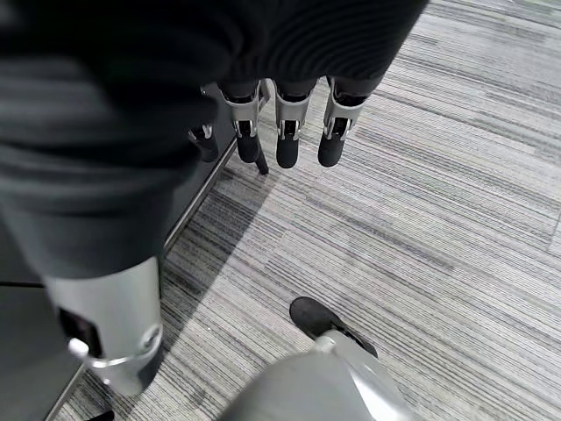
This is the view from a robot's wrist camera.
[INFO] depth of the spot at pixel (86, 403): 0.584 metres.
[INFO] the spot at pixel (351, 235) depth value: 0.578 metres.
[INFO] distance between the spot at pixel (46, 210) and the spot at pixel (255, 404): 0.175 metres.
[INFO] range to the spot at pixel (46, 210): 0.052 metres.
